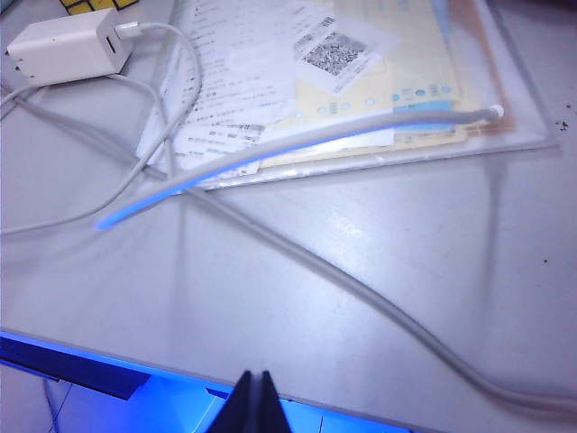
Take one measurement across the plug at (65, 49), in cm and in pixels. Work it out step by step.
Real span ~ 7.4 cm
Endpoints: (15, 60), (120, 39)
Span in the image = sqrt((120 - 15)**2 + (60 - 39)**2) = 107 px
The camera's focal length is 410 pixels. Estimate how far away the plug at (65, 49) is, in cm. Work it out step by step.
Depth = focal length * real span / span in the image = 410 * 7.4 / 107 = 28.4 cm
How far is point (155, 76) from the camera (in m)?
0.281
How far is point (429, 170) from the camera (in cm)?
19.8
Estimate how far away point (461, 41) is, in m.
0.232
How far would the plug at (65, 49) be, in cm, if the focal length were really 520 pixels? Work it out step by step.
Depth = focal length * real span / span in the image = 520 * 7.4 / 107 = 36.0 cm
